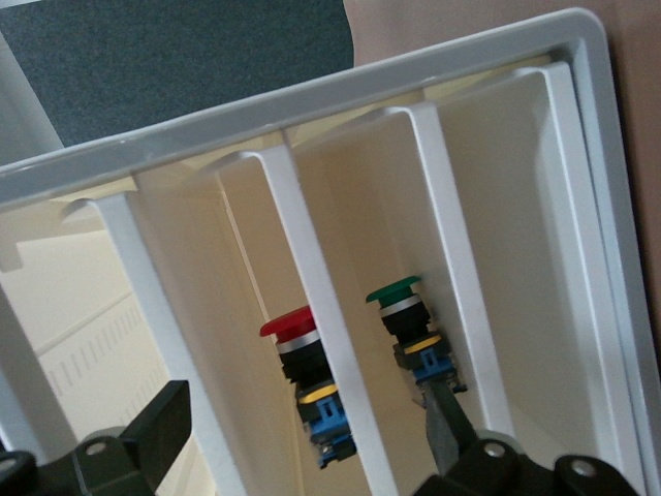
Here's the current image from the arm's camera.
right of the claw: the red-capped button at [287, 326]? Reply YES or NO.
NO.
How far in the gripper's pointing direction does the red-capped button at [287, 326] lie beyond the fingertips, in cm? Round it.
4
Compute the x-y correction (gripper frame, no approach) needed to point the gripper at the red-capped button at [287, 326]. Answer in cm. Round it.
left 1, up 2
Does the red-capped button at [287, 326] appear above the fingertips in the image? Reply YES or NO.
YES.
